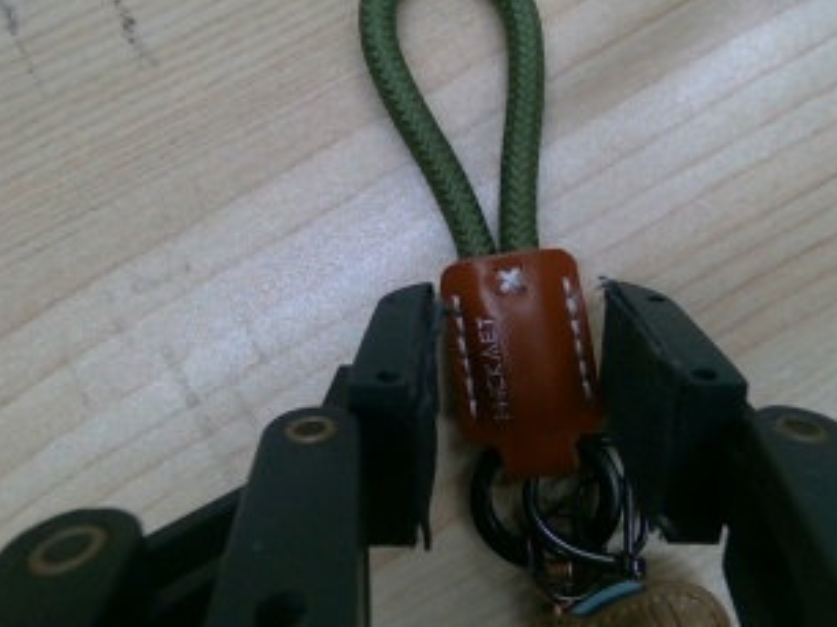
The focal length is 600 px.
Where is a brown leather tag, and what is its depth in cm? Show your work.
Position in the image: (518, 343)
Edge pixels: (506, 256), (538, 476)
Span in the image = √((538 − 506)² + (476 − 256)²) = 222 px
Actual span ≈ 3.5 cm
Distance = focal length × actual span / span in the image = 600 × 3.5 / 222 = 9.5 cm
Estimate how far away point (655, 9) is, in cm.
11.5
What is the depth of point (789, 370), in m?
0.113
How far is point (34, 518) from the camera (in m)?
0.113
